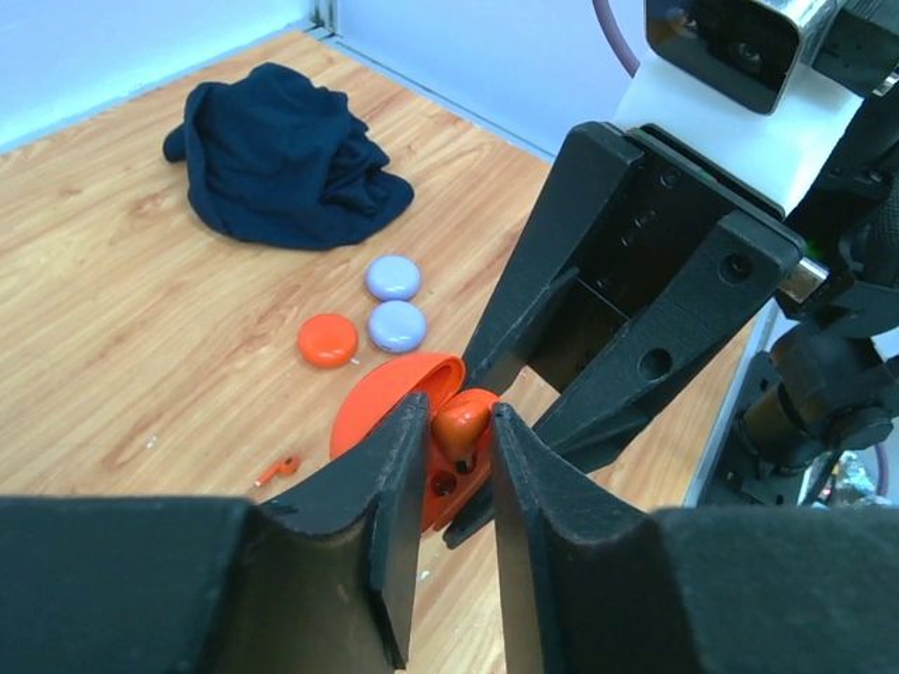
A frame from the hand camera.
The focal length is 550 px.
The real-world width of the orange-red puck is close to five centimetres.
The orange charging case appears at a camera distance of fifteen centimetres.
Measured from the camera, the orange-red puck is forty-five centimetres away.
